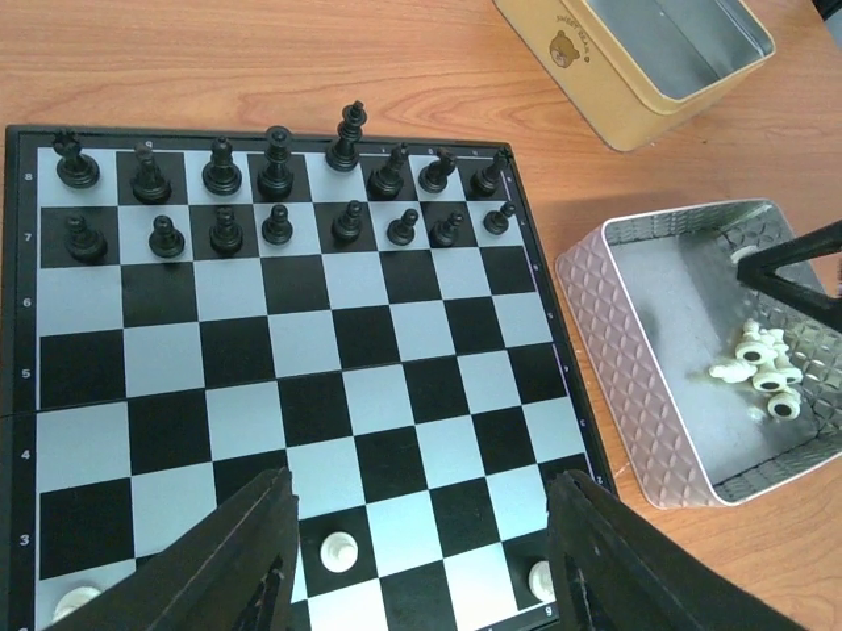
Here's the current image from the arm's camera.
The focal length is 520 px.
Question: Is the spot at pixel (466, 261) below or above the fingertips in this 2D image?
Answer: above

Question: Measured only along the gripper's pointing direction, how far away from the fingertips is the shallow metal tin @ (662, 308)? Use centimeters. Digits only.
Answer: 25.9

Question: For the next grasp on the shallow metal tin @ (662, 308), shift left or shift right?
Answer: right

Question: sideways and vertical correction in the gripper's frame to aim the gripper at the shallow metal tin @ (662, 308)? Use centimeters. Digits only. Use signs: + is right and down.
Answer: 16.8, 7.3

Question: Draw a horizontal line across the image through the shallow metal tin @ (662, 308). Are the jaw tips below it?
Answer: yes

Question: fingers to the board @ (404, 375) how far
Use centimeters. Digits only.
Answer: 16.9

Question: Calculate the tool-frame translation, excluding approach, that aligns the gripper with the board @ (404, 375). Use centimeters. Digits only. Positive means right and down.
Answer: -1.0, 6.6

